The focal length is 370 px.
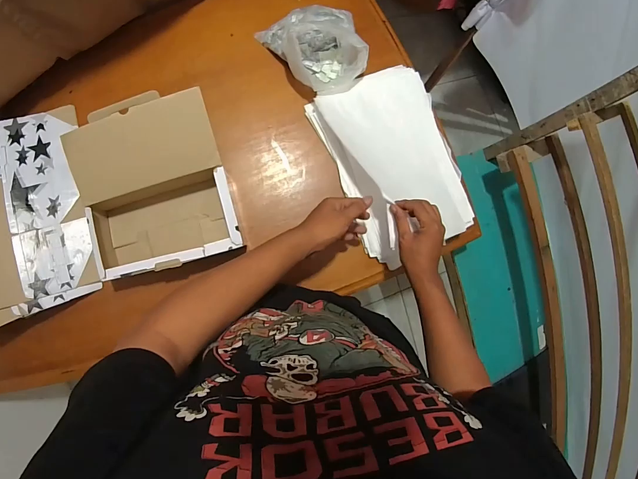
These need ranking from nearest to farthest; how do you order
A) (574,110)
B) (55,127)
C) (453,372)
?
(453,372) → (574,110) → (55,127)

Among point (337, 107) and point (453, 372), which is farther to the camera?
point (337, 107)

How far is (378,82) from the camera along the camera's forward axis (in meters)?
0.709

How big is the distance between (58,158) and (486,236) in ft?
3.528

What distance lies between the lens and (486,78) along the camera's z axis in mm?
1577

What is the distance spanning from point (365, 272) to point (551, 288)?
46.5 cm

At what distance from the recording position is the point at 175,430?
0.210m

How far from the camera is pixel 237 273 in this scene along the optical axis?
0.436 meters

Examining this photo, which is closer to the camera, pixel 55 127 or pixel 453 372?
pixel 453 372

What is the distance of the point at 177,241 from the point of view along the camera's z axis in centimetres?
68.6

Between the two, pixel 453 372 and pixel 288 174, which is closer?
pixel 453 372

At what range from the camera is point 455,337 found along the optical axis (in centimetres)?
50.3

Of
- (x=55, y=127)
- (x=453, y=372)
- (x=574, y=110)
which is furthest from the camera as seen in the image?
(x=55, y=127)

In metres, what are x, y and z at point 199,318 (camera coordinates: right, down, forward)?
(-0.129, 0.088, 0.382)

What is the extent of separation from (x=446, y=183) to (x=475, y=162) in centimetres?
27.6

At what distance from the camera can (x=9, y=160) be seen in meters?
0.561

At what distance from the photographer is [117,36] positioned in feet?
2.310

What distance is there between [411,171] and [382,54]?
0.284m

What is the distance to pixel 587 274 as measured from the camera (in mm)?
764

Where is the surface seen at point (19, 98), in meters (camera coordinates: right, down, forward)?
(-0.744, -0.357, 0.637)

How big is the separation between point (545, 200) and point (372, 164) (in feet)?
1.947

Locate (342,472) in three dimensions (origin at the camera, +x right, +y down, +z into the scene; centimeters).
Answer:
(2.1, 14.3, 19.2)

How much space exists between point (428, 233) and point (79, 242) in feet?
2.230
